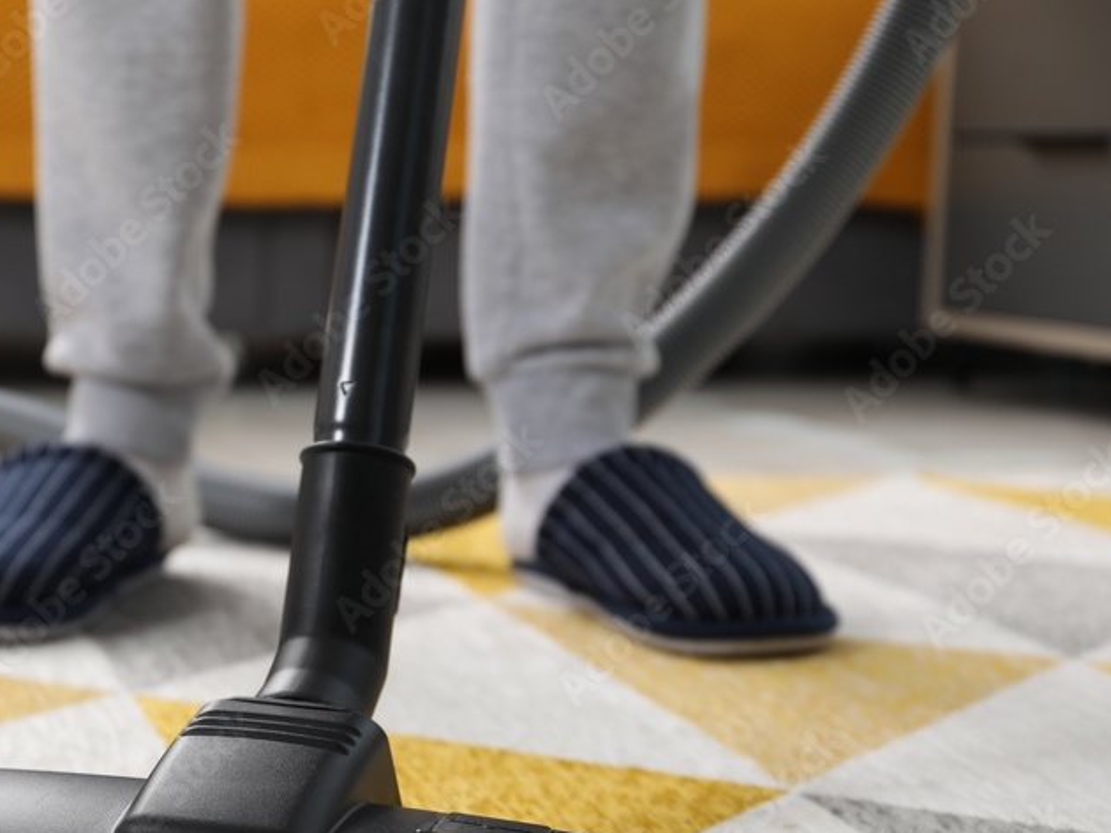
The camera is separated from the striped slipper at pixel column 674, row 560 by 1153 mm.
